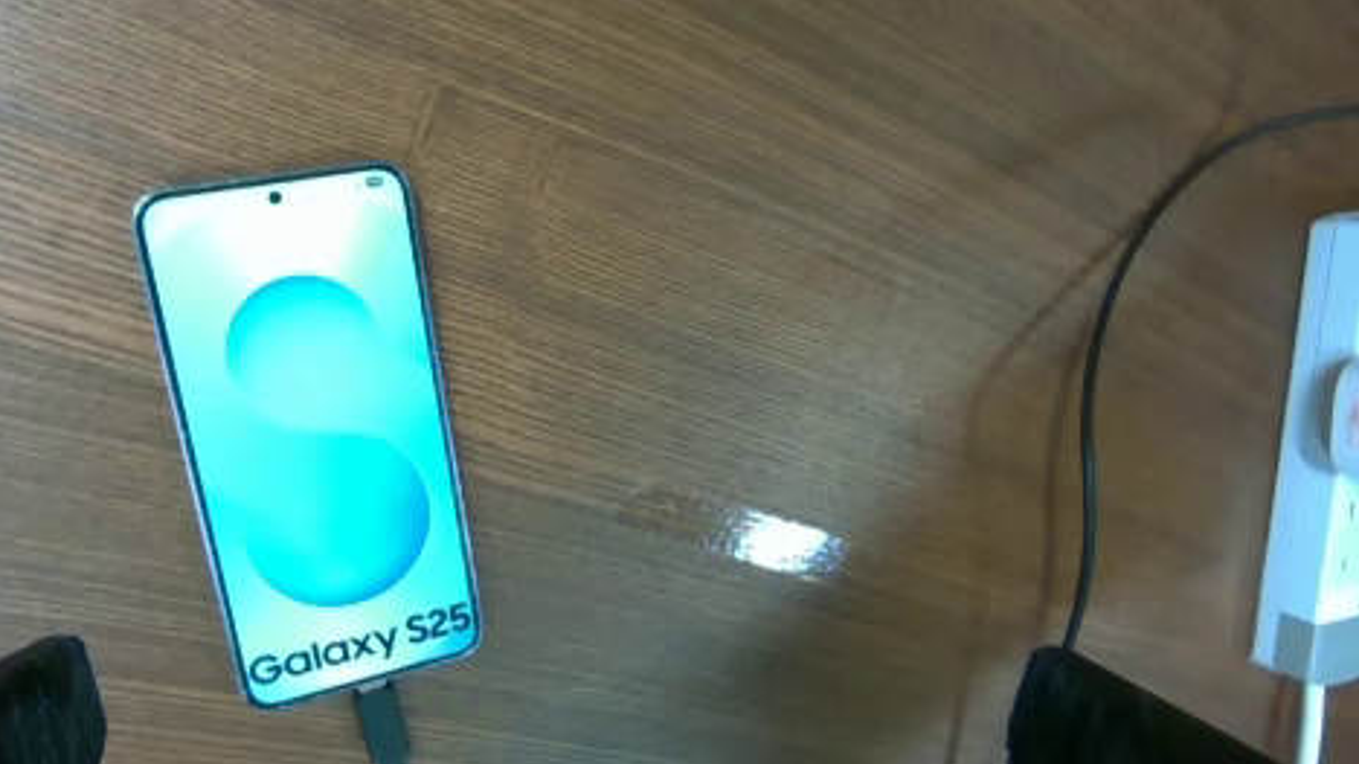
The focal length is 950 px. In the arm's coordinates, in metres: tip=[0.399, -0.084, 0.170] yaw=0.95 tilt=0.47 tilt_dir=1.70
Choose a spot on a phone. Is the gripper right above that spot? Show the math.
Phone: pixel (315, 428)
Where the gripper would land: (349, 395)
Offset right in the picture ~ -0.009 m
Offset up in the picture ~ -0.009 m
Picture right, in the arm's axes = (cos(yaw), sin(yaw)) = (cos(0.95), sin(0.95)) = (0.582, 0.813)
Picture up, in the arm's axes = (-sin(yaw), cos(yaw)) = (-0.813, 0.582)
Move = offset right * picture right + offset up * picture up = -0.009 * (0.582, 0.813) + (-0.009) * (-0.813, 0.582) = (0.002, -0.013) m
Target = tip + move = (0.399, -0.084) + (0.002, -0.013) = (0.401, -0.097) m
Length of the move = sqrt(0.002**2 + (-0.013)**2) = 0.013 m
Lined up (within 0.02 m)? 0.013 < 0.02, so yes
